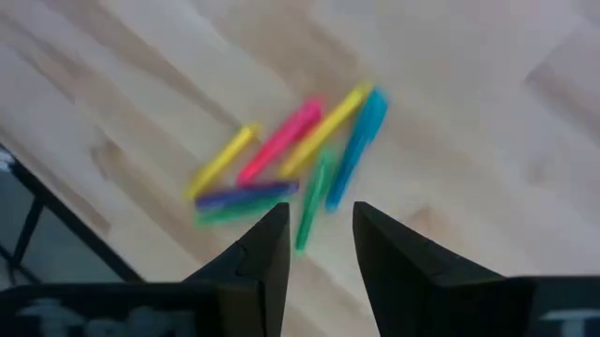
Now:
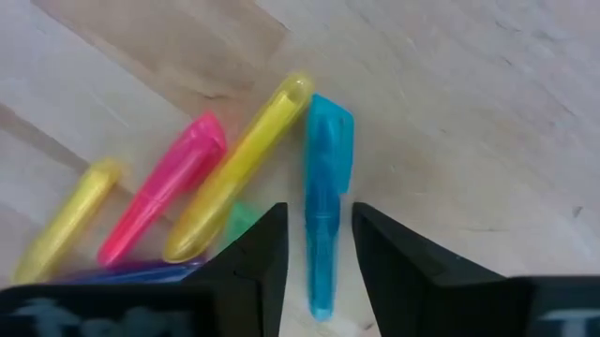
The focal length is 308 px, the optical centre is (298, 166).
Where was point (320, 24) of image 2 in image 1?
[374, 53]
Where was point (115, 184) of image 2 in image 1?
[251, 138]
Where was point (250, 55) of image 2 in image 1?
[337, 68]
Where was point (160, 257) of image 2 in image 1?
[269, 185]
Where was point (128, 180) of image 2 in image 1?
[260, 135]
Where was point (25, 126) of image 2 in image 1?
[207, 105]
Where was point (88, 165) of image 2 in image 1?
[240, 126]
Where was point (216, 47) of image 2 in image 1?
[319, 63]
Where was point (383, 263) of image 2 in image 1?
on the gripper
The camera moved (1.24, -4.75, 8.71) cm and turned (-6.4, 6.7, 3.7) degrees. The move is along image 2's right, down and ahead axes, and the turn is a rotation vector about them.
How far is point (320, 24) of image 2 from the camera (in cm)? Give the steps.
In image 1: (374, 53)
Lens distortion: small
Corrected for the turn = (374, 53) rotated by (6.4, -6.7, -3.7) degrees = (331, 11)
Parallax in y = 11 - 24 = -13 px
Pixels from centre = 11 - 166 = -155 px
Depth = (focal length * move down - pixels from centre * move ahead) / parallax = (308 * (-4.75) - (-155) * 8.71) / (-13) = (-1463 - (-1350.05)) / (-13) = -112.95 / (-13) = 8.7 cm
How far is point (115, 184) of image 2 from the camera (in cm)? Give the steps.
In image 1: (251, 138)
Lens distortion: small
Corrected for the turn = (251, 138) rotated by (6.4, -6.7, -3.7) degrees = (209, 106)
Parallax in x = 209 - 115 = 94 px
Pixels from centre = 209 - 298 = -89 px
Depth = (focal length * move right - pixels from centre * move ahead) / parallax = (308 * 1.24 - (-89) * 8.71) / 94 = (381.92 - (-775.19)) / 94 = 1157.11 / 94 = 12.3 cm
